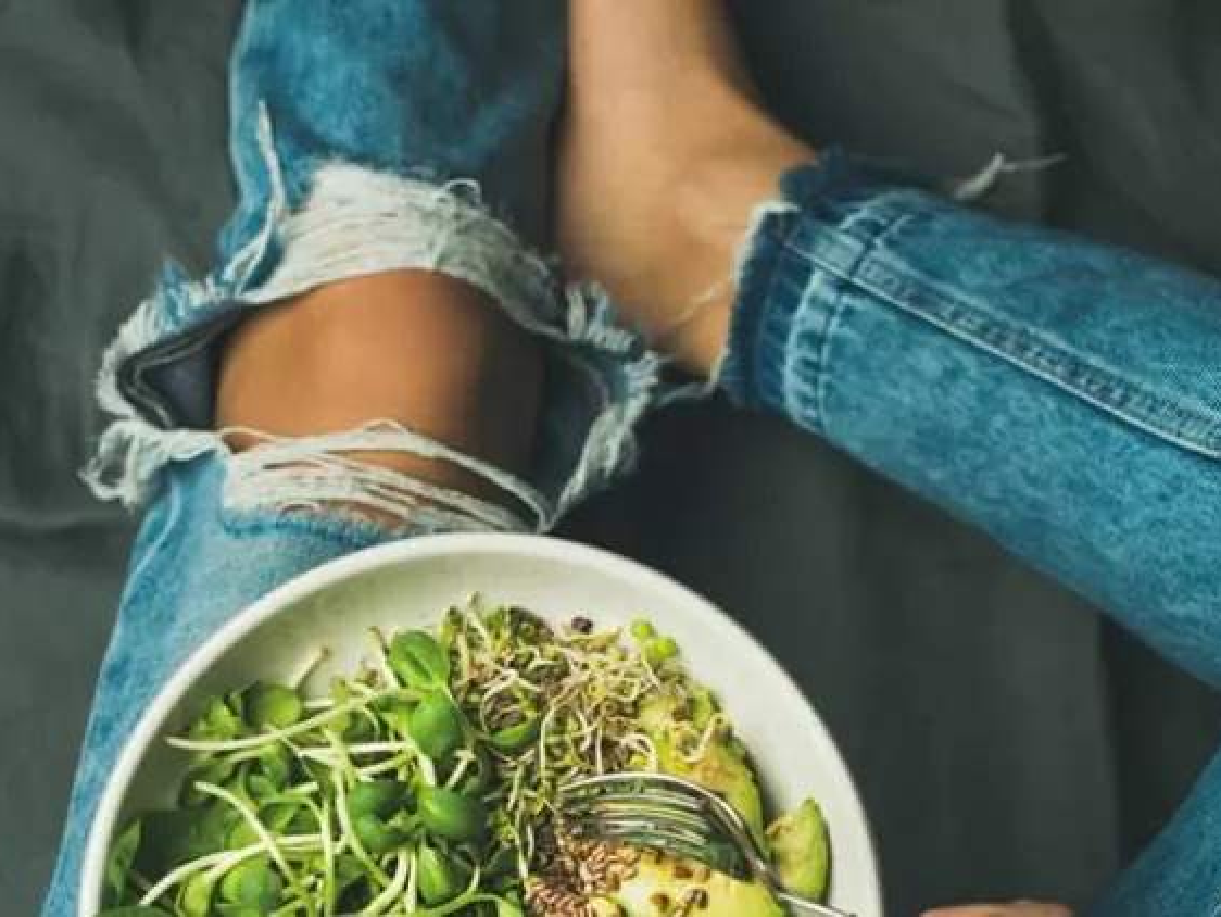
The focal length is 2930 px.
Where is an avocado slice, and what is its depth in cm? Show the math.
Location: (711, 763)
Edge pixels: (639, 707), (763, 813)
Size in pixels = sqrt((763 - 639)^2 + (813 - 707)^2) = 163 px
Actual size: about 4.5 cm
Distance from the camera = focal length * actual size / size in pixels = 2930 * 4.5 / 163 = 80.9 cm
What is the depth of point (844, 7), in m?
1.13
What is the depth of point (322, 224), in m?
1.03
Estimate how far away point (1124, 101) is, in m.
1.12
